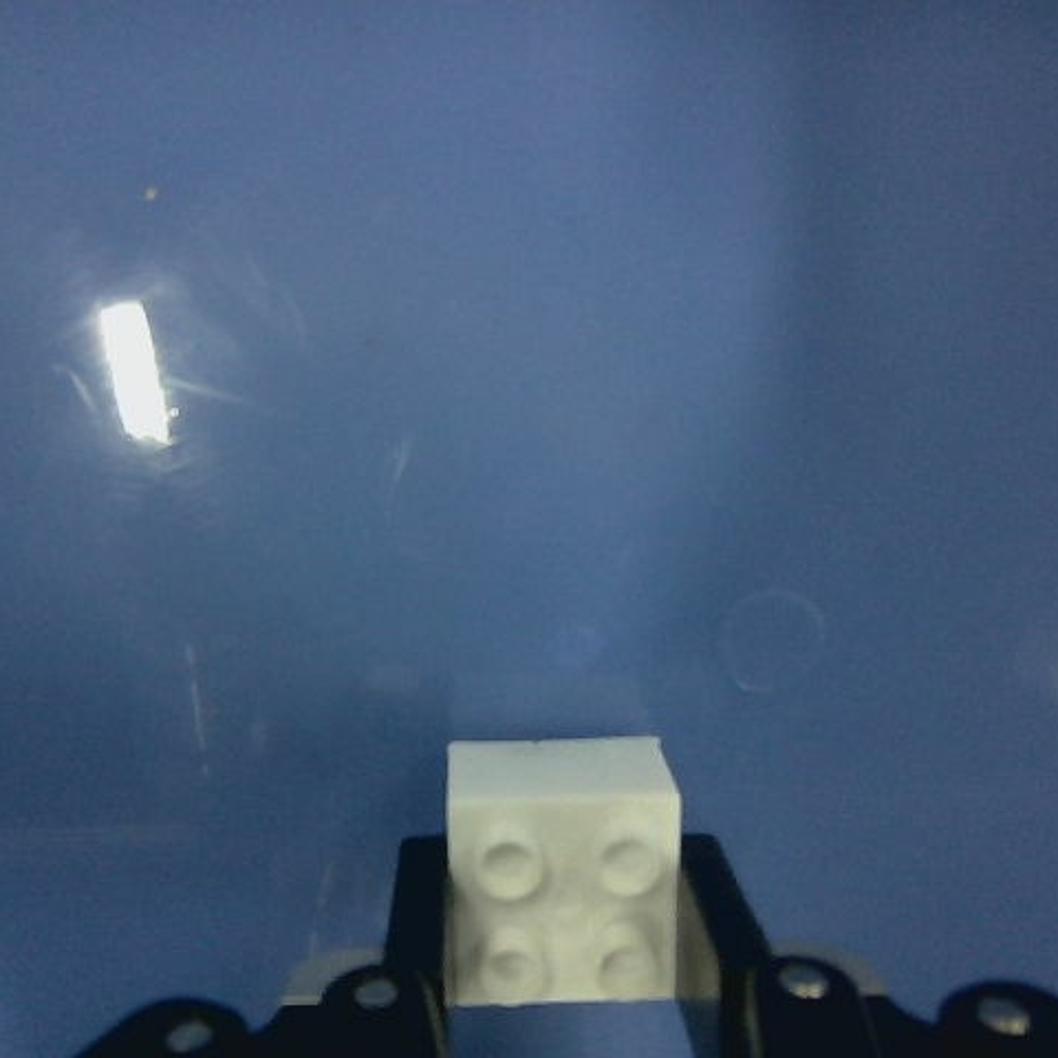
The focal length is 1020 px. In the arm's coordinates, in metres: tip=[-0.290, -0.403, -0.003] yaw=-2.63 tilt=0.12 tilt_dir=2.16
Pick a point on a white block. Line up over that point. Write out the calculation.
White block: pixel (563, 827)
Going straight down, the gripper lands at: (556, 899)
Offset right in the picture ≈ 0.000 m
Offset up in the picture ≈ 0.021 m
Picture right, in the arm's axes = (cos(yaw), sin(yaw)) = (cos(-2.63), sin(-2.63)) = (-0.872, -0.490)
Picture up, in the arm's axes = (-sin(yaw), cos(yaw)) = (0.490, -0.872)
Move = offset right * picture right + offset up * picture up = 0.000 * (-0.872, -0.490) + 0.021 * (0.490, -0.872) = (0.010, -0.018) m
Goal = tip + move = (-0.290, -0.403) + (0.010, -0.018) = (-0.280, -0.421) m
Length of the move = sqrt(0.010^2 + (-0.018)^2) = 0.021 m
Lined up before the move (within 0.02 m)? 0.021 >= 0.02, so no
